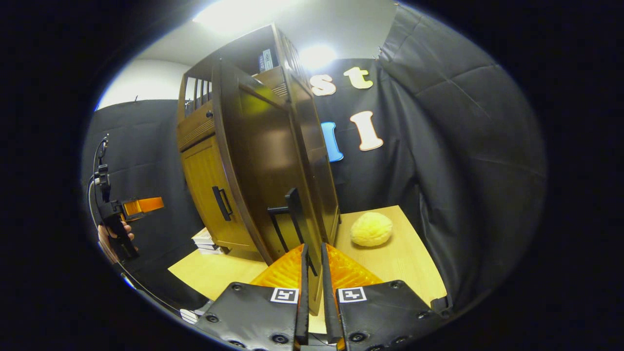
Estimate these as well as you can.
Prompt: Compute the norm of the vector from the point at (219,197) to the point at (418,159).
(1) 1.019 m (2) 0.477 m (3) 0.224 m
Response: 1

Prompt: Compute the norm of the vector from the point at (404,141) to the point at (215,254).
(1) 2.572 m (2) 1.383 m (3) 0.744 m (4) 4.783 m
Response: 2

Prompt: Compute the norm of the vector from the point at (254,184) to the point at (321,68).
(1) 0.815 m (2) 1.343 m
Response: 2

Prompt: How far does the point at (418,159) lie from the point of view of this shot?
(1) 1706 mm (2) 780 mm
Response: 2

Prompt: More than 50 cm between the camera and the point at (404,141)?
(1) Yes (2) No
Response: 1

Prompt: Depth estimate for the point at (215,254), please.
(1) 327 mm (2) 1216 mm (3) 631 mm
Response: 3

